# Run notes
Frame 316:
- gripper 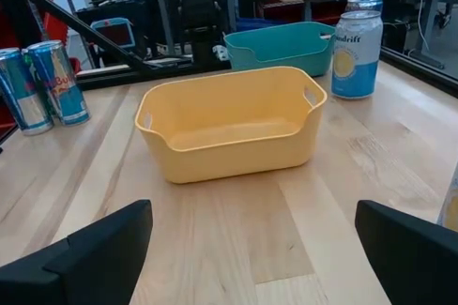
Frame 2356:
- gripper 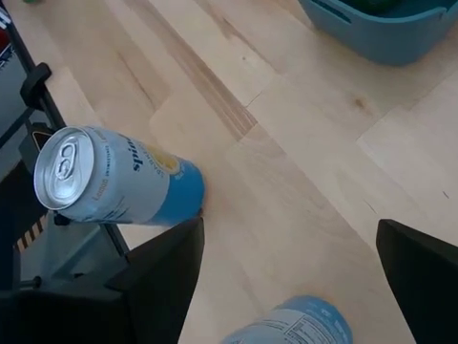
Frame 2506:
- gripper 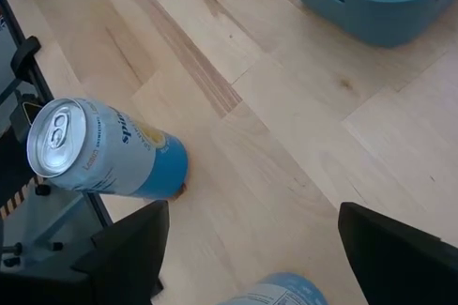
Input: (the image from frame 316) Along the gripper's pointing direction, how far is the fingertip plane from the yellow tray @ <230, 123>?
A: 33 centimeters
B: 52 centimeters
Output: A
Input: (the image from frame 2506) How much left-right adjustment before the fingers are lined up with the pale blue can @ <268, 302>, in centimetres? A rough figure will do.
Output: right by 1 centimeter
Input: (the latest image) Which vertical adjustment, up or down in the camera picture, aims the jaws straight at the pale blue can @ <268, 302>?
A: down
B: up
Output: A
